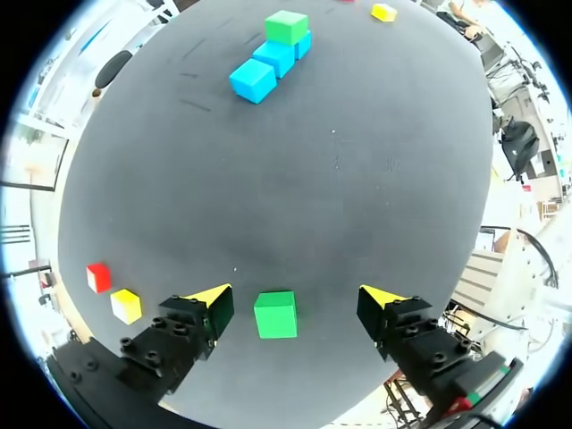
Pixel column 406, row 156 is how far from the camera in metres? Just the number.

0.16

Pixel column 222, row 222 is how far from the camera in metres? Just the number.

0.16

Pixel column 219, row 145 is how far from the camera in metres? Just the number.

0.16

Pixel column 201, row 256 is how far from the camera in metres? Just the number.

0.16

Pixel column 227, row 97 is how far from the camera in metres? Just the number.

0.16

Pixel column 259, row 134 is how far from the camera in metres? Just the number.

0.16

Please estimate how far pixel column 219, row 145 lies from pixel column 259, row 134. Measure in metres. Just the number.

0.04

